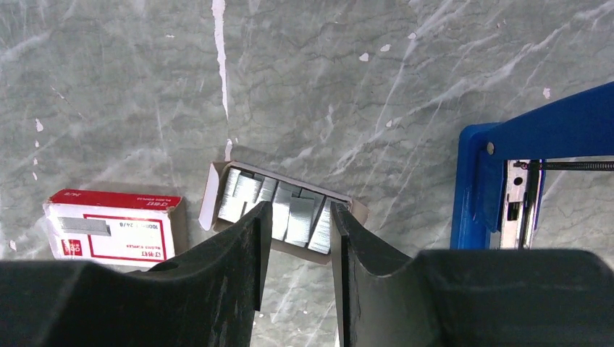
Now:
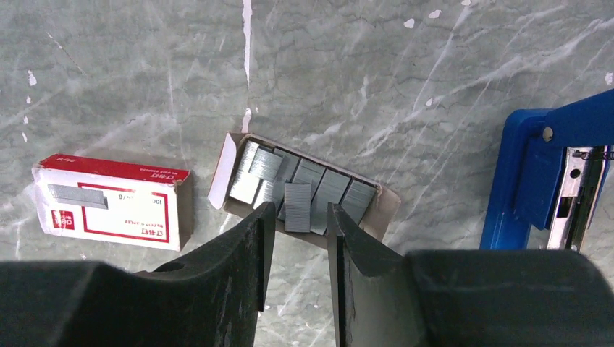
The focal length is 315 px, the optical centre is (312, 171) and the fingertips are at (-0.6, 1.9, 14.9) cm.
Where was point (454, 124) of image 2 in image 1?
[413, 141]
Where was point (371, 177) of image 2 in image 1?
[343, 193]
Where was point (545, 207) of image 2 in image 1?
[495, 212]
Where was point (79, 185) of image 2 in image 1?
[84, 216]
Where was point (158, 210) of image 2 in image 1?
[155, 234]
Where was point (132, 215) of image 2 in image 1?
[132, 239]
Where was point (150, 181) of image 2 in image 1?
[147, 208]
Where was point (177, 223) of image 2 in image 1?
[172, 245]
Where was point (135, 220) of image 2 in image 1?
[135, 244]
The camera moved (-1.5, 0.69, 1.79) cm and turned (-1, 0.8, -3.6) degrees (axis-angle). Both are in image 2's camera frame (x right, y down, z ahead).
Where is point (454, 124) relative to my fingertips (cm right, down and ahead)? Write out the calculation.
In image 1: (413, 141)
Lens distortion: small
Without the rotation = (413, 141) rotated by (1, -0.8, 3.6) degrees = (410, 142)
Disparity in x = 410 - 454 = -44 px
Pixels from centre = 410 - 312 = 98 px
Depth = (focal length * move right - pixels from centre * move ahead) / disparity = (315 * (-1.5) - 98 * 1.79) / (-44) = (-472.5 - 175.42) / (-44) = -647.92 / (-44) = 14.7 cm
Right of the camera = (x - centre x) * depth / focal length = (454 - 312) * 14.7 / 315 = 6.6 cm
Down from the camera = (y - centre y) * depth / focal length = (124 - 171) * 14.7 / 315 = -2.2 cm
From the fingertips = (right, down, depth) - fingertips = (6.6, -2.2, 14.7) - (-0.6, 1.9, 14.9) = (7.2, -4.1, -0.2) cm
Would closing now pinch that exact spot? no
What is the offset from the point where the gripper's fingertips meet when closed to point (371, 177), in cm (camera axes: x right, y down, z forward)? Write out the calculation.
In image 1: (343, 193)
Lens distortion: small
Without the rotation = (343, 193) rotated by (1, -0.8, 3.6) degrees = (337, 189)
Disparity in x = 337 - 371 = -34 px
Pixels from centre = 337 - 312 = 25 px
Depth = (focal length * move right - pixels from centre * move ahead) / disparity = (315 * (-1.5) - 25 * 1.79) / (-34) = (-472.5 - 44.75) / (-34) = -517.25 / (-34) = 15.2 cm
Right of the camera = (x - centre x) * depth / focal length = (371 - 312) * 15.2 / 315 = 2.8 cm
Down from the camera = (y - centre y) * depth / focal length = (177 - 171) * 15.2 / 315 = 0.3 cm
From the fingertips = (right, down, depth) - fingertips = (2.8, 0.3, 15.2) - (-0.6, 1.9, 14.9) = (3.4, -1.6, 0.3) cm
Would closing now pinch that exact spot? maybe
